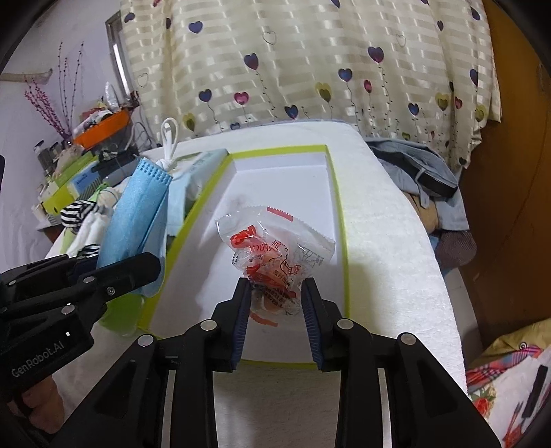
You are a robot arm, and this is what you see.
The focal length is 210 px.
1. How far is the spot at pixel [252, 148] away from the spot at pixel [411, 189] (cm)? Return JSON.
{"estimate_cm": 42.2}
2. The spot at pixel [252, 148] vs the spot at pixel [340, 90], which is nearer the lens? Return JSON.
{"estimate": "spot at pixel [252, 148]"}
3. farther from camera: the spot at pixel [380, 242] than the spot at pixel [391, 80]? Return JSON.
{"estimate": false}
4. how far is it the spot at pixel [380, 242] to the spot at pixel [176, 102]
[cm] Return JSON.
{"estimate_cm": 74.8}
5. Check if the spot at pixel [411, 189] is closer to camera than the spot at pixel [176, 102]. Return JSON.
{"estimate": true}
